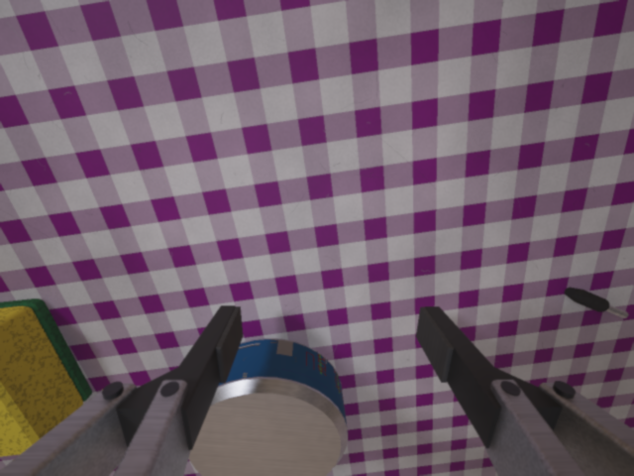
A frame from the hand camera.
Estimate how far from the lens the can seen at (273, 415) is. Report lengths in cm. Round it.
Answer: Looks like 13 cm.
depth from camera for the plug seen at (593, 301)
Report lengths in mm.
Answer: It's about 142 mm away.
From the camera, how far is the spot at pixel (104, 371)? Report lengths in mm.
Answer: About 158 mm.
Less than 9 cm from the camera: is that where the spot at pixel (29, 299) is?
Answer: No
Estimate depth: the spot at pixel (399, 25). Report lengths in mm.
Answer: Approximately 104 mm.
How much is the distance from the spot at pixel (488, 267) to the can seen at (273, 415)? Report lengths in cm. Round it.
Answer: My estimate is 13 cm.
